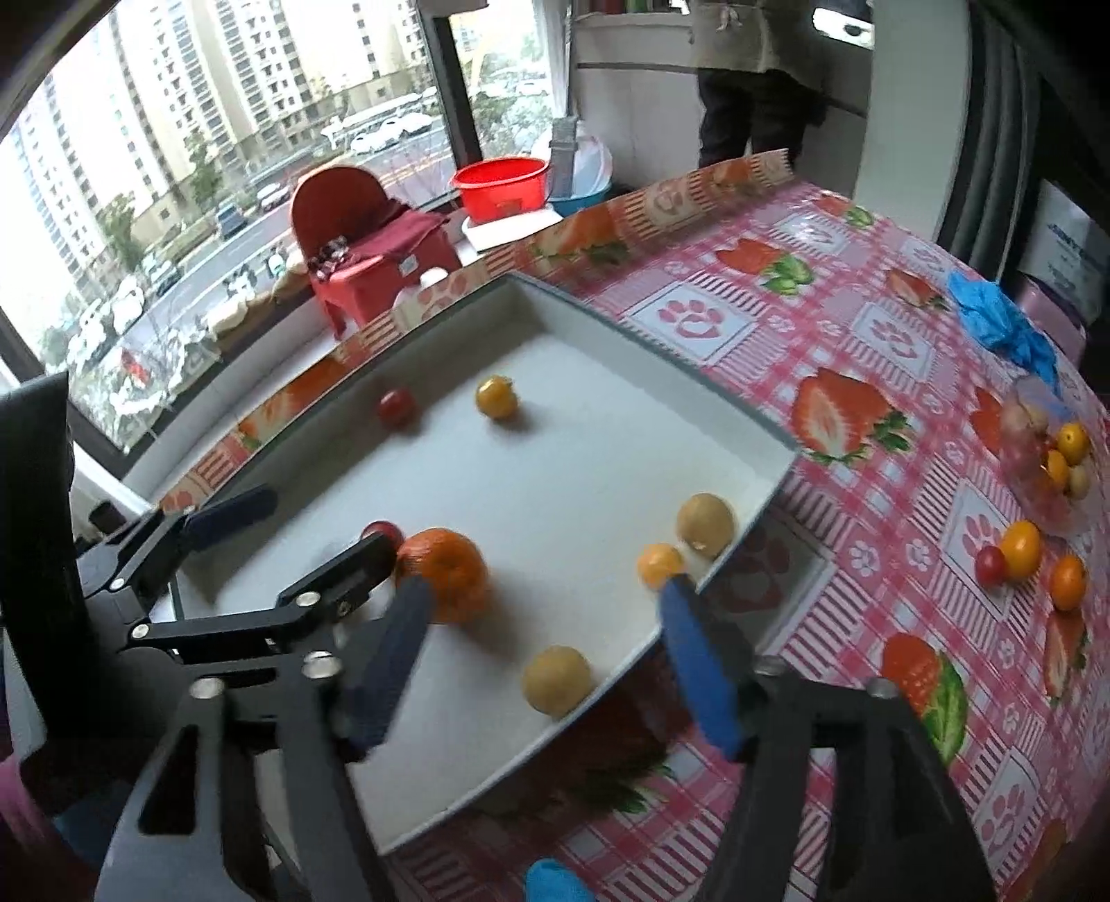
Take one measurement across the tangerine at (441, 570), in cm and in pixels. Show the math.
Actual size ≈ 4.2 cm
Edges: (409, 537), (482, 612)
Size in the image = √((482 - 409)² + (612 - 537)²) = 105 px
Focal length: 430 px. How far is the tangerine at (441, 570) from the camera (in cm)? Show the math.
Depth = focal length × actual size / size in the image = 430 × 4.2 / 105 = 17.2 cm
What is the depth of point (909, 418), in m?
0.204
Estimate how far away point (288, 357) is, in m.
1.241
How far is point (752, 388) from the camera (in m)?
0.233
